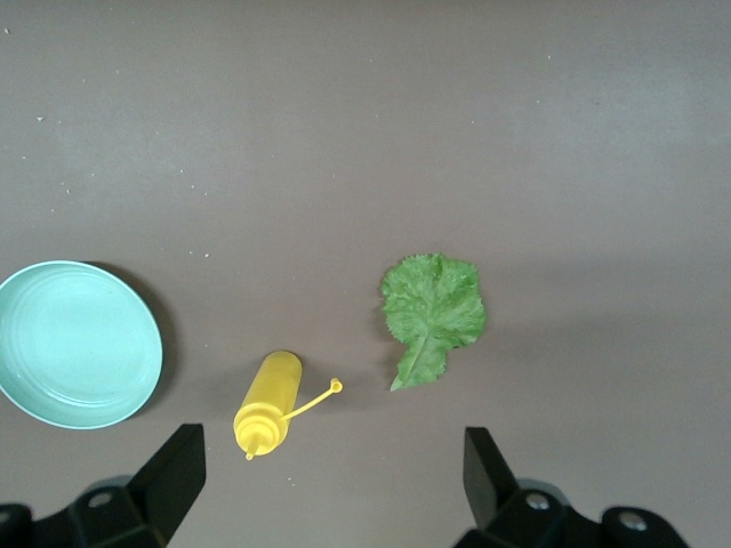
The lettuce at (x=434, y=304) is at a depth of 50.1 centimeters.
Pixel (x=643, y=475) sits 55.5 centimeters from the camera.
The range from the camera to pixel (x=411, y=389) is 53.2 centimeters.
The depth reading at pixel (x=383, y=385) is 53.0 centimeters.
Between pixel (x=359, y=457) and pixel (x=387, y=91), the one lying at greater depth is pixel (x=359, y=457).
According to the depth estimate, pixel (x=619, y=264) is 50.4 centimeters from the camera.
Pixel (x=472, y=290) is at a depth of 49.8 centimeters.
